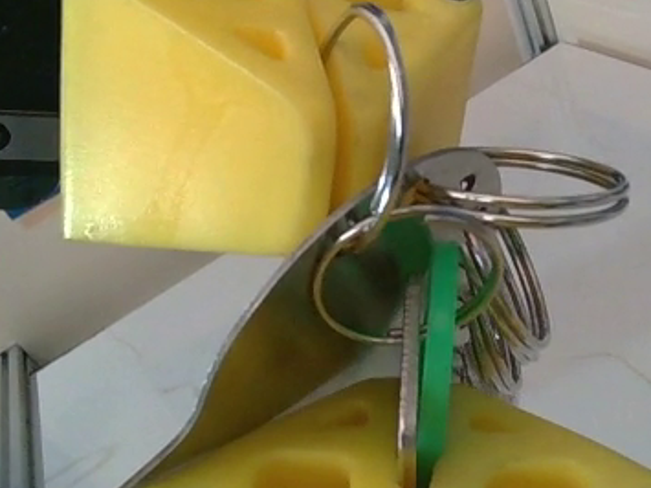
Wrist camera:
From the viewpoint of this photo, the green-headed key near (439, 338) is 7 centimetres away.
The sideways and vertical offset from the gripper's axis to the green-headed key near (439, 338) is 0 centimetres to the right and 3 centimetres up.
